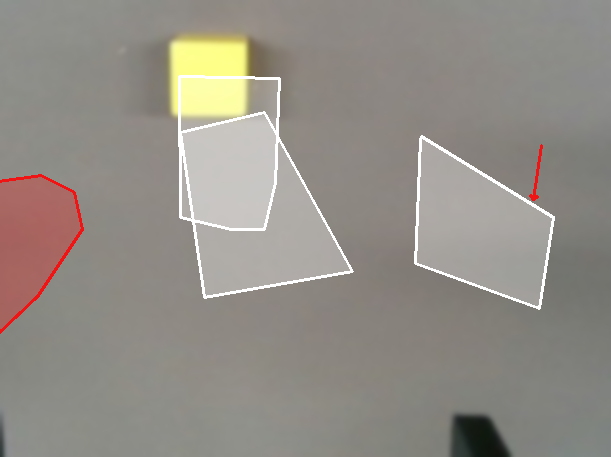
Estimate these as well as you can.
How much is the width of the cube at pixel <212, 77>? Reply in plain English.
The width of the cube at pixel <212, 77> is 5.4 cm.
